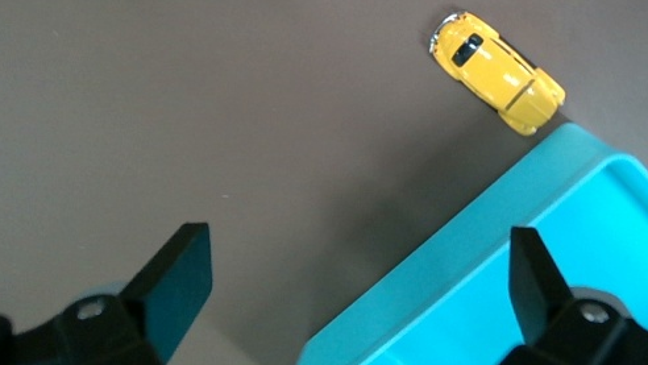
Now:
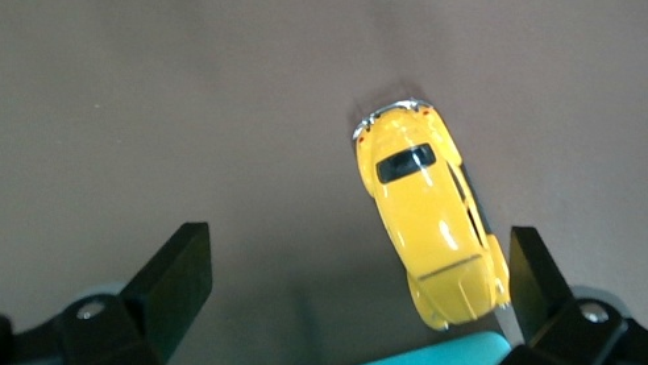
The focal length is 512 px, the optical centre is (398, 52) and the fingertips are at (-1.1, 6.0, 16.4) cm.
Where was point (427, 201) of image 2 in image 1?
[490, 65]
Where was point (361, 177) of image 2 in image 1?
[446, 71]
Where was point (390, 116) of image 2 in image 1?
[445, 29]
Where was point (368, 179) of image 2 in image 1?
[451, 71]
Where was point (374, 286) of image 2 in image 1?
[480, 133]
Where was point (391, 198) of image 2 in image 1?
[470, 74]
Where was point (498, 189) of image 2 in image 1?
[528, 41]
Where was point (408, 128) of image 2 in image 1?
[459, 30]
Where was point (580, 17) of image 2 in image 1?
out of view
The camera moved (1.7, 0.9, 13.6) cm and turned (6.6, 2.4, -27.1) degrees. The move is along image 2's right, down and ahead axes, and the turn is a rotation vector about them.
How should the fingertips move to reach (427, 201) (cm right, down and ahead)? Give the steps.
In image 1: (490, 65)
Lens distortion: small
Without the rotation = (490, 65) rotated by (-6.6, -2.4, 27.1) degrees = (440, 158)
Parallax in y = 158 − 201 = -43 px
Pixels from centre = 158 − 52 = 106 px
Depth = (focal length × move down − pixels from centre × move ahead) / parallax = (512 × 0.9 − 106 × 13.6) / (-43) = (460.8 − 1441.6) / (-43) = -980.8 / (-43) = 22.8 cm
Right of the camera = (x − centre x) × depth / focal length = (427 − 398) × 22.8 / 512 = 1.3 cm
Down from the camera = (y − centre y) × depth / focal length = (201 − 52) × 22.8 / 512 = 6.6 cm
From the fingertips = (right, down, depth) − fingertips = (1.3, 6.6, 22.8) − (-1.1, 6.0, 16.4) = (2.4, 0.6, 6.4) cm
Between the fingers? no
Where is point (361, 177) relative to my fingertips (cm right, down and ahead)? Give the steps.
In image 1: (446, 71)
Lens distortion: small
Without the rotation = (446, 71) rotated by (-6.6, -2.4, 27.1) degrees = (398, 143)
Parallax in x = 398 − 361 = 37 px
Pixels from centre = 398 − 398 = 0 px
Depth = (focal length × move right − pixels from centre × move ahead) / parallax = (512 × 1.7 − 0 × 13.6) / 37 = (870.4 − 0) / 37 = 870.4 / 37 = 23.5 cm
Right of the camera = (x − centre x) × depth / focal length = (361 − 398) × 23.5 / 512 = -1.7 cm
Down from the camera = (y − centre y) × depth / focal length = (177 − 52) × 23.5 / 512 = 5.7 cm
From the fingertips = (right, down, depth) − fingertips = (-1.7, 5.7, 23.5) − (-1.1, 6.0, 16.4) = (-0.6, -0.3, 7.1) cm
Between the fingers? no
